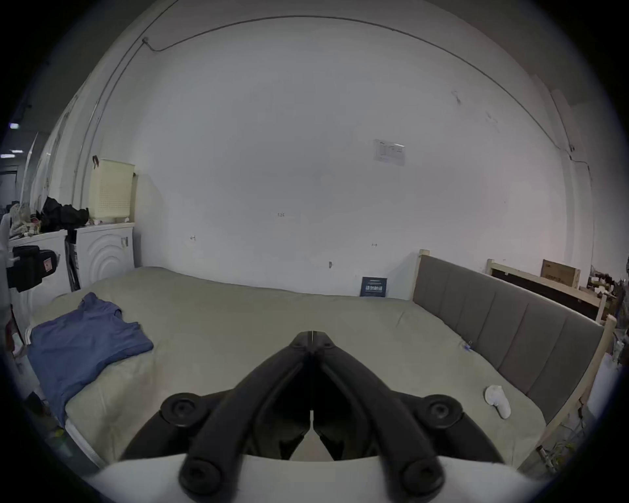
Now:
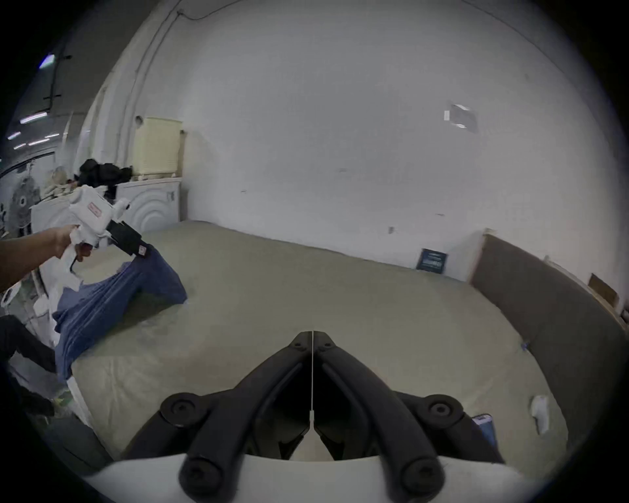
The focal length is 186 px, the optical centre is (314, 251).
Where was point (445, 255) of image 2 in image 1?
[385, 280]
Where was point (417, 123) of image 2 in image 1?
[349, 164]
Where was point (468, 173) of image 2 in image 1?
[399, 203]
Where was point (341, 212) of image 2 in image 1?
[283, 253]
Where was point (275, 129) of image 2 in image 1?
[220, 176]
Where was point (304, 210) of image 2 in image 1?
[250, 254]
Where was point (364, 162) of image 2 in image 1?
[302, 206]
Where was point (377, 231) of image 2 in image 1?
[318, 267]
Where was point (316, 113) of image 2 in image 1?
[258, 161]
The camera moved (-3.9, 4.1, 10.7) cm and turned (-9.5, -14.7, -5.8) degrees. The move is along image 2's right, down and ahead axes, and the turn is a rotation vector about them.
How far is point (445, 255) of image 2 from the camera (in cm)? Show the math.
Match in image 1: (385, 280)
Lens distortion: too large to triangulate
Estimated depth ≈ 95.1 cm
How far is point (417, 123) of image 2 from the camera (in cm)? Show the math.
Match in image 1: (349, 164)
Lens distortion: too large to triangulate
Estimated depth ≈ 77.8 cm
